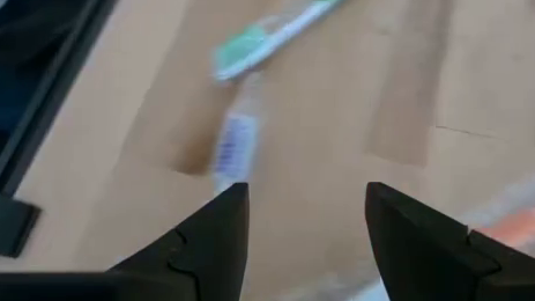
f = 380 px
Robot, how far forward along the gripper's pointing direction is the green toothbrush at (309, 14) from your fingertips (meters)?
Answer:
Something like 0.110 m.
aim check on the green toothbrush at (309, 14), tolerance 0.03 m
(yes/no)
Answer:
no
